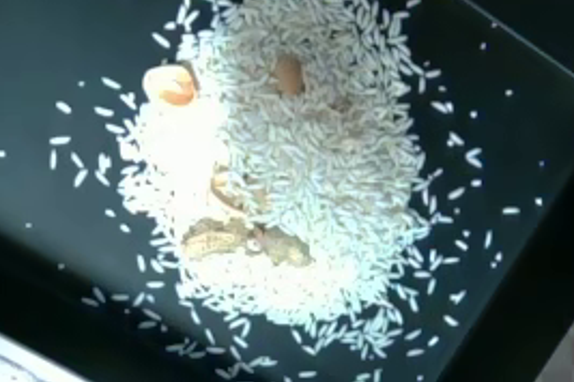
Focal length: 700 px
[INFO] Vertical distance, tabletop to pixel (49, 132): 0.0 in
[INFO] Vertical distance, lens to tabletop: 10.1 in
